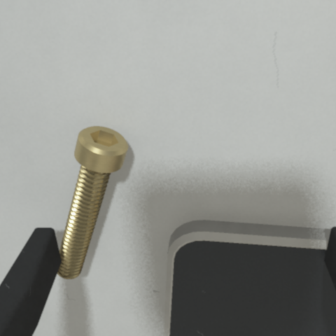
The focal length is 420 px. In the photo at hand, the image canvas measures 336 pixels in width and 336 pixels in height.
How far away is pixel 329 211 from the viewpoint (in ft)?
0.384

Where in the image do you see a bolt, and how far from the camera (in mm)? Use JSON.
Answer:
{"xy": [89, 193], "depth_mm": 108}

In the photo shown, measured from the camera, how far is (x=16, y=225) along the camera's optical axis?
0.423ft

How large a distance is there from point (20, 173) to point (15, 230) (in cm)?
2.2

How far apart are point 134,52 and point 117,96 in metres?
0.012

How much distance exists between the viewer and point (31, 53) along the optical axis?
0.099 metres

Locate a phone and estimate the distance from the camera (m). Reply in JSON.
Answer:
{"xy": [266, 279], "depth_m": 0.122}

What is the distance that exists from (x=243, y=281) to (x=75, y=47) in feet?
0.262

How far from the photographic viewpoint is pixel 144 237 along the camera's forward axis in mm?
128

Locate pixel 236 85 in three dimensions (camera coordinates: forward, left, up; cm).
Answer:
(9.9, -1.6, 2.0)

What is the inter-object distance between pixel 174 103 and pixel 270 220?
0.149 feet

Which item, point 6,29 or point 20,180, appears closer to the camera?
point 6,29

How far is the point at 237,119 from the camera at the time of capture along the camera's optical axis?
10.4 centimetres

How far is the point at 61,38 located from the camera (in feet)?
0.317

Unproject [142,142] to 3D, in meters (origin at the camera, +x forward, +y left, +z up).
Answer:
(0.110, 0.007, 0.007)

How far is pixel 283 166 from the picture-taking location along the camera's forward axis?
0.110 m

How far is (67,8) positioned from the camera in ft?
0.304
